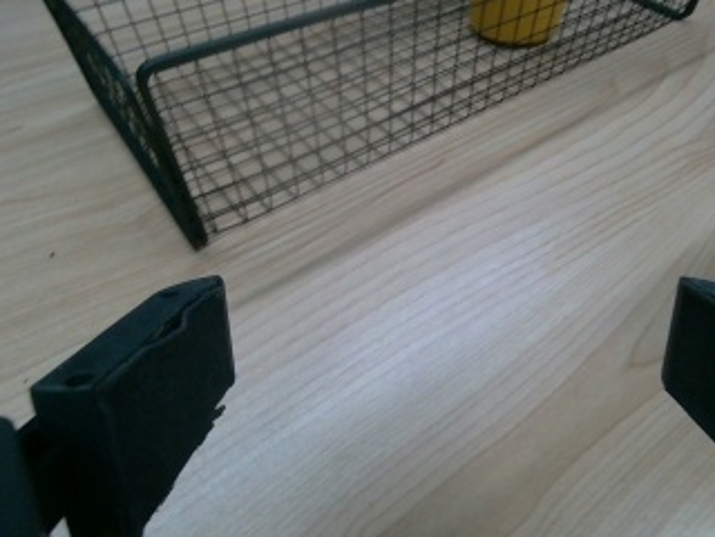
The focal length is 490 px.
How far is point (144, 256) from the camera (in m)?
0.203
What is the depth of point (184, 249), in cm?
20.6
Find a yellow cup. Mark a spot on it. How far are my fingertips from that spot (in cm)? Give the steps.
Where the fingertips would meet: pixel (441, 301), depth ~ 11.4 cm
Yellow cup: pixel (499, 25), depth ~ 29.9 cm
Ahead = object depth - fingertip depth = 29.9 - 11.4 = 18.5 cm
Right of the fingertips ~ 5.2 cm
Down from the fingertips ~ -15.8 cm
Straight-line distance = sqrt(ahead**2 + right**2 + down**2) = sqrt(18.5**2 + 5.2**2 + (-15.8)**2) = 24.9 cm
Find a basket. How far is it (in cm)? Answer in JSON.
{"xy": [262, 95], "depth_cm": 27.8}
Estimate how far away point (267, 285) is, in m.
0.195
